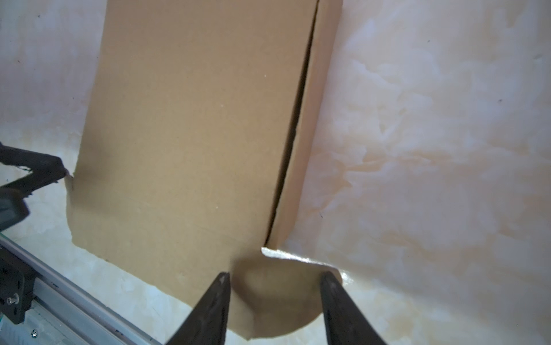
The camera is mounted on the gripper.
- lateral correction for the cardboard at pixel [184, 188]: left
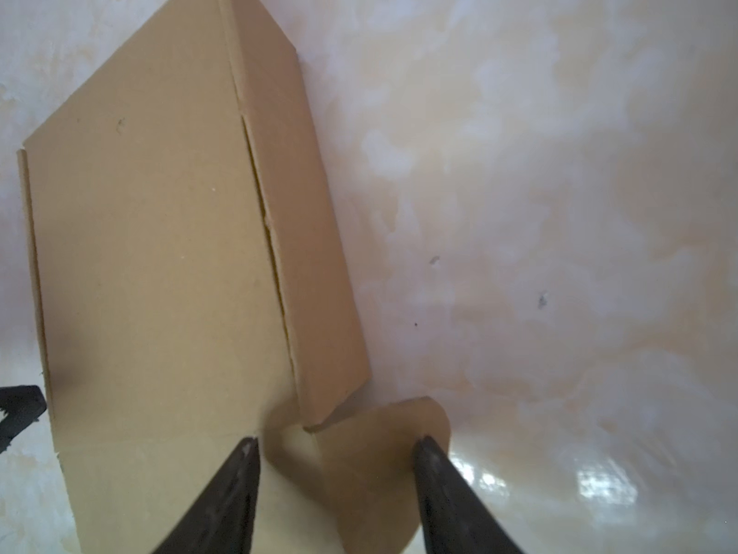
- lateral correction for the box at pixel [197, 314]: left
